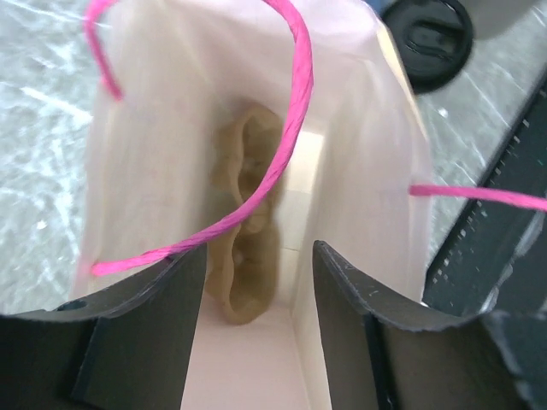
The side-to-side move that centers the gripper on the black lid is 14 centimetres to the right.
The estimated depth of the black lid from the camera is 28 centimetres.
